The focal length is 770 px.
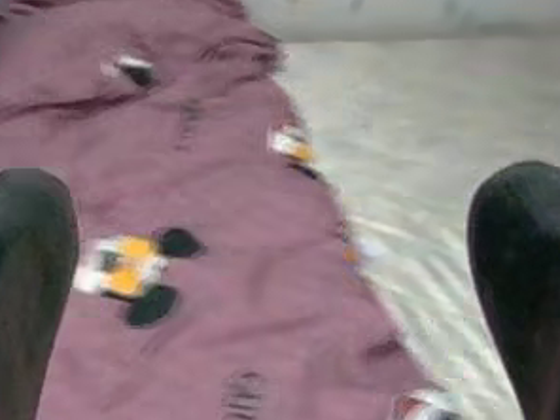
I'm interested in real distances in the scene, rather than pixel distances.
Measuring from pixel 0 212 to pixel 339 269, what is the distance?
0.68 meters

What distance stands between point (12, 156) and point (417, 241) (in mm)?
478

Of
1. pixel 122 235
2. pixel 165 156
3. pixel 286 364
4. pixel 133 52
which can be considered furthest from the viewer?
pixel 133 52

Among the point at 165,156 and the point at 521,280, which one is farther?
the point at 165,156

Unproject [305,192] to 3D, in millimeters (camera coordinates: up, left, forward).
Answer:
(21, -27, 879)

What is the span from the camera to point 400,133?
3.527 feet

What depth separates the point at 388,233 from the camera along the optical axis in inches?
33.52

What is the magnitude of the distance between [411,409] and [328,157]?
455 mm

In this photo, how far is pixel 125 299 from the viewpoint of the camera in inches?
27.87

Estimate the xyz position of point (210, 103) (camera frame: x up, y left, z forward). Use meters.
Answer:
(0.146, 0.095, 1.047)

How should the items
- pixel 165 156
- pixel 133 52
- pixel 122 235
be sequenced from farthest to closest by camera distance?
pixel 133 52 > pixel 165 156 > pixel 122 235

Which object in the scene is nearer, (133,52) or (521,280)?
(521,280)

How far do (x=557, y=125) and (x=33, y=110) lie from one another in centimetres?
72.8

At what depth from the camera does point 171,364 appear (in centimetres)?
63.9

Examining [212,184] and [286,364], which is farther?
[212,184]

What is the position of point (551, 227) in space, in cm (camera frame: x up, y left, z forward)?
(-0.2, -2.9, 8.4)

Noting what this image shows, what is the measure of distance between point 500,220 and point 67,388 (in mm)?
570

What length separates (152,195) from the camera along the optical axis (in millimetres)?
847

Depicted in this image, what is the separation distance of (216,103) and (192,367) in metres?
0.50

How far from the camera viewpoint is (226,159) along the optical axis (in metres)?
0.93

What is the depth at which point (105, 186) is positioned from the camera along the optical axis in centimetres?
86.0

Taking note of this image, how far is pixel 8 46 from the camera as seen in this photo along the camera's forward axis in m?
1.09

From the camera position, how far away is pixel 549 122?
1.14 meters
